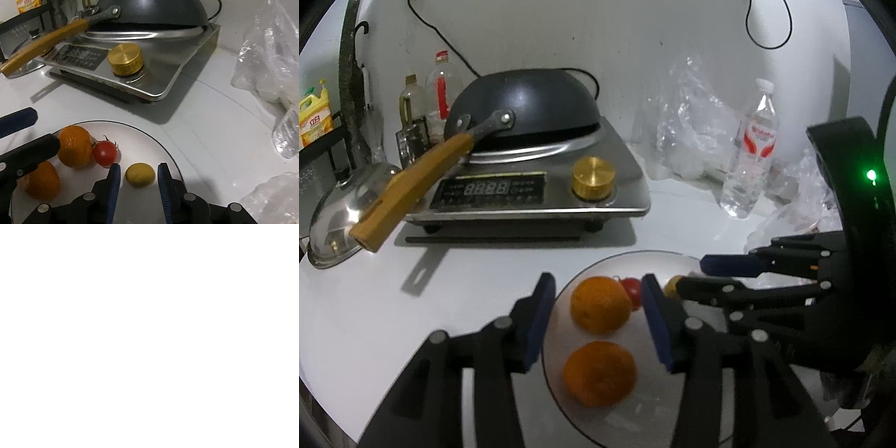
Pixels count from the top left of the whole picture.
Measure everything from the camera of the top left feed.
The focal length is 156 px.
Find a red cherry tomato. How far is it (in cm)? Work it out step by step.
Pixel: (105, 153)
Endpoints: (103, 140), (108, 167)
Size in pixels = √((108 - 103)² + (167 - 140)²) = 27 px
Physical size ≈ 2.8 cm
Distance = focal length · physical size / size in pixels = 156 · 2.8 / 27 = 16.2 cm
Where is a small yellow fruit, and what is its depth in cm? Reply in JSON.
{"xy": [140, 174], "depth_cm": 13.7}
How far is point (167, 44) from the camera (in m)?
0.209
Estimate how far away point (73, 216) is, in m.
0.061
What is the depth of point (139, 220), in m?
0.126
